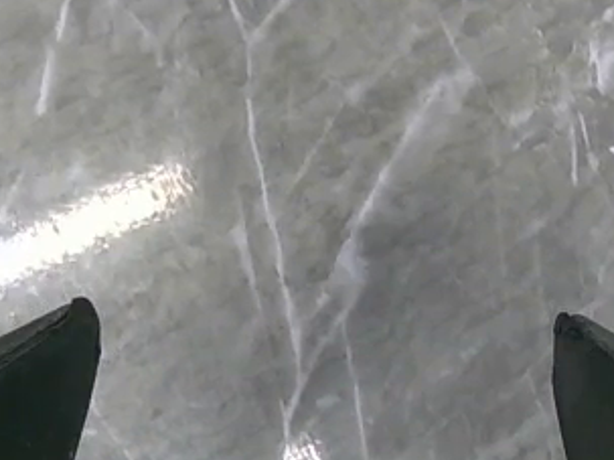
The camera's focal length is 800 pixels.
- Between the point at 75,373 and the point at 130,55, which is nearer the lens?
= point at 75,373
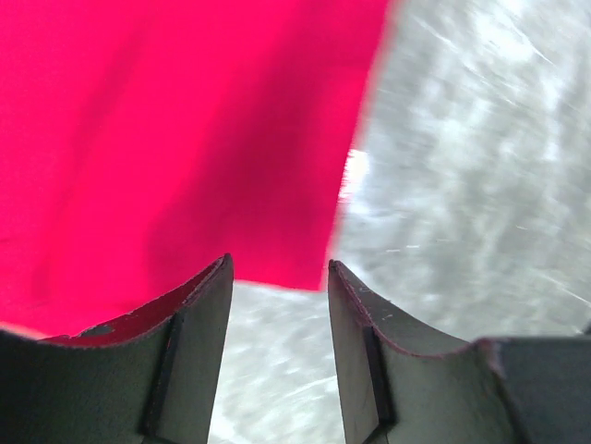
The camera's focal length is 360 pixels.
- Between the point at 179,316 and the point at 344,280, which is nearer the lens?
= point at 179,316
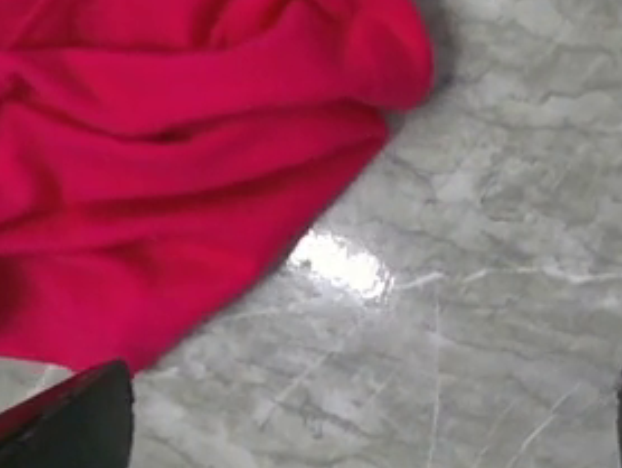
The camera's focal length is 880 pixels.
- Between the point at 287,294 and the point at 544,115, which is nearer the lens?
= point at 544,115
